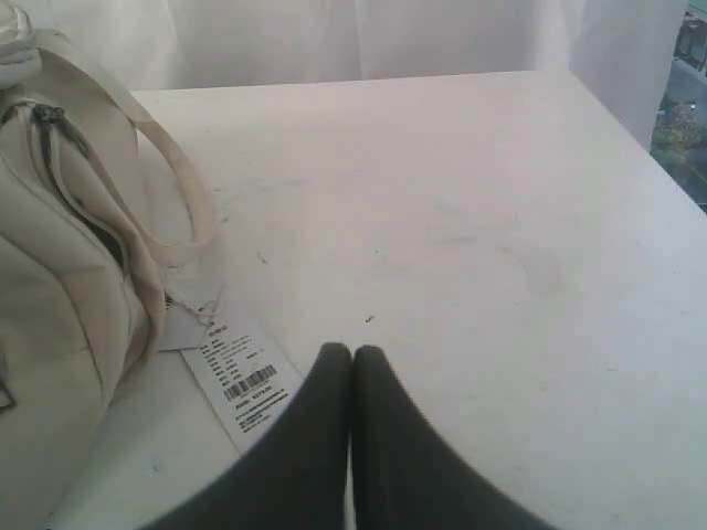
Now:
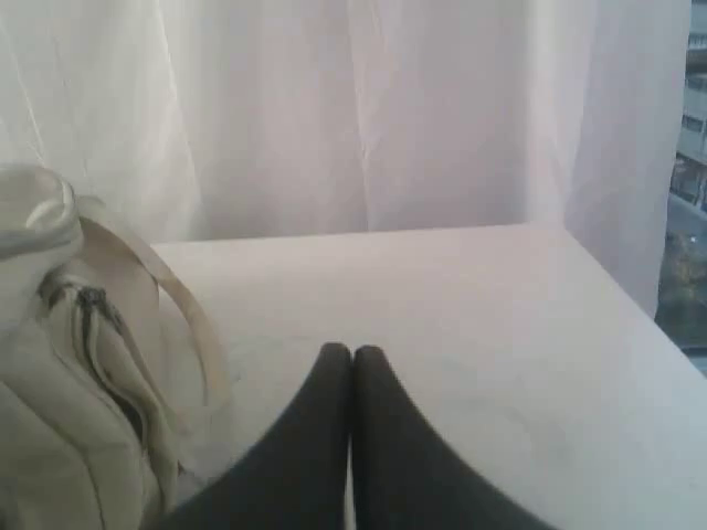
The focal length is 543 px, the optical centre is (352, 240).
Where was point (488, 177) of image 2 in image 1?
[494, 16]
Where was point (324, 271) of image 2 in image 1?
[314, 119]
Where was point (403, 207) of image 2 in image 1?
[400, 52]
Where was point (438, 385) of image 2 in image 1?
[431, 227]
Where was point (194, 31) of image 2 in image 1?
out of view
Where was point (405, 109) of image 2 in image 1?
out of view
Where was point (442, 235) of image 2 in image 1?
[441, 82]
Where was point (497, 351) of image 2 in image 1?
[493, 195]
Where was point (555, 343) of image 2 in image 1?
[553, 186]
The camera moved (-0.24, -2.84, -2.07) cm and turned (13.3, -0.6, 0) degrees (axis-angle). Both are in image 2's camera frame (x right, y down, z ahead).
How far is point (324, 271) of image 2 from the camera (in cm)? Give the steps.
Same point in image 1: (314, 119)
Lens distortion: small
Without the rotation = (314, 119) rotated by (-13.3, 0.6, 0) degrees = (321, 247)
Disparity in y = 247 - 271 = -24 px
Pixels from centre = 247 - 240 = 7 px
Depth = (focal length × move down - pixels from centre × move ahead) / disparity = (543 × (-2.84) - 7 × (-2.07)) / (-24) = (-1542.12 - (-14.49)) / (-24) = -1527.63 / (-24) = 63.7 cm
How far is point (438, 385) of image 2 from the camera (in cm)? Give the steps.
Same point in image 1: (431, 227)
Lens distortion: small
Without the rotation = (431, 227) rotated by (-13.3, 0.6, 0) degrees = (439, 355)
Disparity in y = 355 - 385 = -30 px
Pixels from centre = 355 - 240 = 115 px
Depth = (focal length × move down - pixels from centre × move ahead) / disparity = (543 × (-2.84) - 115 × (-2.07)) / (-30) = (-1542.12 - (-238.05)) / (-30) = -1304.07 / (-30) = 43.5 cm
